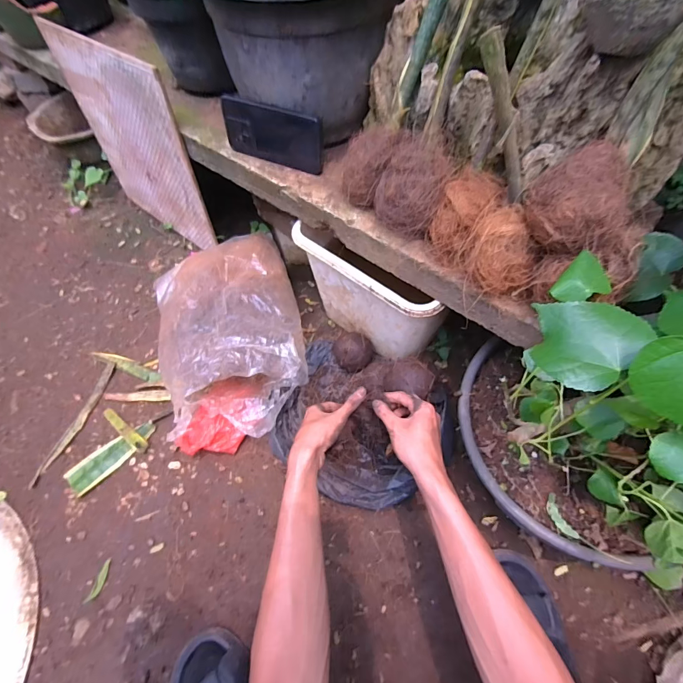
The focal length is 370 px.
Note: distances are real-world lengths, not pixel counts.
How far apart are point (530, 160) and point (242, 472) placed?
0.620 m

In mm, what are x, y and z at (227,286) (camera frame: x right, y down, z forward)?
(-211, -102, 679)

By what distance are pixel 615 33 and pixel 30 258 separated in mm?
1215

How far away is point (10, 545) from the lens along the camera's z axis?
59.3 cm

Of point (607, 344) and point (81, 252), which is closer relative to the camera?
point (607, 344)

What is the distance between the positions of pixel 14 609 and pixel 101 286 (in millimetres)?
644

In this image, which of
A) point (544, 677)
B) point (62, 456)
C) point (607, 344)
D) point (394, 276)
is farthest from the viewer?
point (62, 456)

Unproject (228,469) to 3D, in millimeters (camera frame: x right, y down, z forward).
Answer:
(-201, 227, 651)

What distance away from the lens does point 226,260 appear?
713 millimetres

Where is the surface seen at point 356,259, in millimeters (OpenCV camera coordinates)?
(22, -124, 554)

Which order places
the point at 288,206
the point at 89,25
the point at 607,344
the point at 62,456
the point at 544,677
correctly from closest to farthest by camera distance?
1. the point at 607,344
2. the point at 544,677
3. the point at 288,206
4. the point at 62,456
5. the point at 89,25

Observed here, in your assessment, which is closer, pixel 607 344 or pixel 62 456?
pixel 607 344

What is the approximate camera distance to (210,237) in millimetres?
849

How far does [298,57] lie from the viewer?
0.470m

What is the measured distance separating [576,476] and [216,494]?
55.3 cm

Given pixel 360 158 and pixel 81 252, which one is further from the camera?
pixel 81 252

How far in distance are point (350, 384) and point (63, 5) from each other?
108.8cm

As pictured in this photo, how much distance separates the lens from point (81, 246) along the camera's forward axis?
0.963 metres

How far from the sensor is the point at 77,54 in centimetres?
68.5

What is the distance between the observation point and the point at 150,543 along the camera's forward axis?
1.960 feet

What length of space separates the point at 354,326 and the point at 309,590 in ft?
1.466

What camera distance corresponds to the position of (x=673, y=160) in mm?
414

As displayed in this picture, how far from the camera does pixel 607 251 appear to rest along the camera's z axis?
1.198 ft
